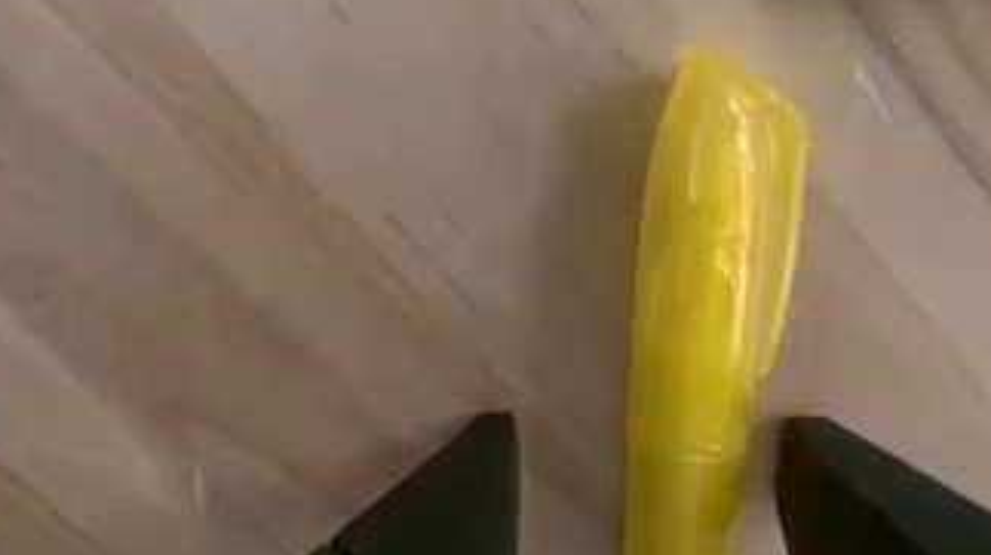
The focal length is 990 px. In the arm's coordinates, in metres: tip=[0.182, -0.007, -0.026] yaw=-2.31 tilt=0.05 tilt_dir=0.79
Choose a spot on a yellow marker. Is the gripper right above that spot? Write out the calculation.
Yellow marker: at (701, 394)
Where the gripper would land: (664, 447)
Offset right in the picture ~ 0.003 m
Offset up in the picture ~ 0.013 m
Picture right, in the arm's axes = (cos(yaw), sin(yaw)) = (cos(-2.31), sin(-2.31)) = (-0.674, -0.739)
Picture up, in the arm's axes = (-sin(yaw), cos(yaw)) = (0.739, -0.674)
Move = offset right * picture right + offset up * picture up = 0.003 * (-0.674, -0.739) + 0.013 * (0.739, -0.674) = (0.008, -0.011) m
Goal = tip + move = (0.182, -0.007) + (0.008, -0.011) = (0.190, -0.018) m
Distance to move = sqrt(0.008**2 + (-0.011)**2) = 0.014 m
Lined up (within 0.02 m)? 0.014 < 0.02, so yes
